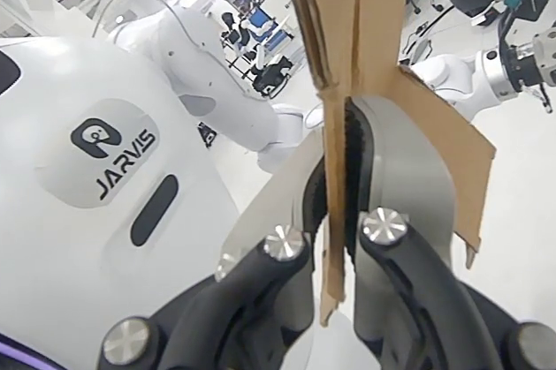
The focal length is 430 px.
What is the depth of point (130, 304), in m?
0.32
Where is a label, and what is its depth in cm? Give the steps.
Position in the image: (89, 163)
Edge pixels: (67, 128), (130, 179)
Span in pixels = sqrt((130 - 67)**2 + (179 - 128)**2) = 81 px
Actual span ~ 6.0 cm
Distance = focal length * actual span / span in pixels = 430 * 6.0 / 81 = 31.9 cm
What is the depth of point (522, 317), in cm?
121.5
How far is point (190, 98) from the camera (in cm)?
55.6
